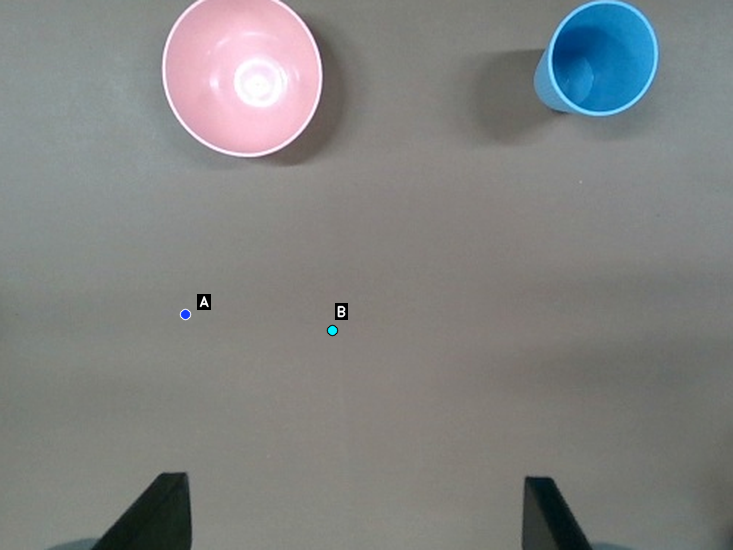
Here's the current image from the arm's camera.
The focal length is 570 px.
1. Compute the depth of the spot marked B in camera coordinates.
about 58 cm
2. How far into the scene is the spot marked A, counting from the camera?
about 58 cm
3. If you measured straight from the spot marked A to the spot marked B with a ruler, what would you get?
about 15 cm
